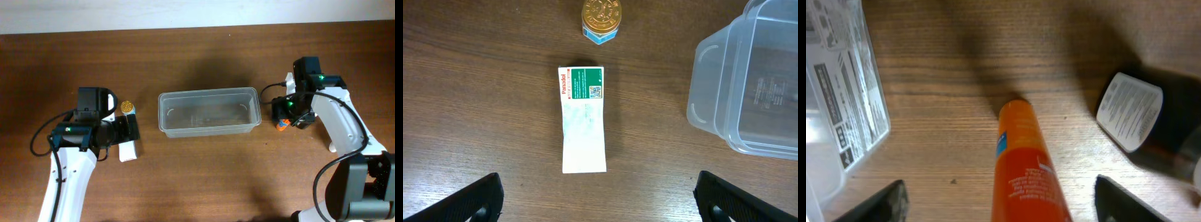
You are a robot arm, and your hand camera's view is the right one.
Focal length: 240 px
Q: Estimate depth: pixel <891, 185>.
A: Depth: 8.3 cm.
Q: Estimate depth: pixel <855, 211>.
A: Depth: 6.6 cm.
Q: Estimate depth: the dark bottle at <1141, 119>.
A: Depth: 12.5 cm.
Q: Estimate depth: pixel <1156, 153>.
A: Depth: 11.5 cm.
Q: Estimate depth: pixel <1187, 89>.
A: Depth: 11.4 cm.
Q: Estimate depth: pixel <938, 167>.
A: Depth: 19.7 cm.
